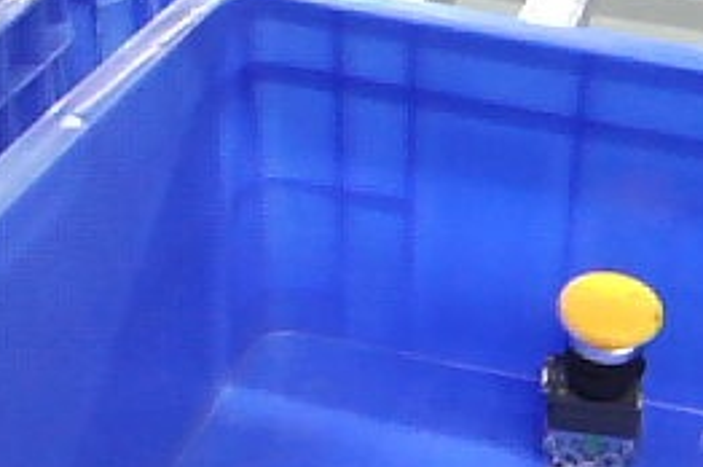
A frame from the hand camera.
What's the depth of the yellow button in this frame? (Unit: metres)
0.453 metres
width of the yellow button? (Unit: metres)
0.036 metres
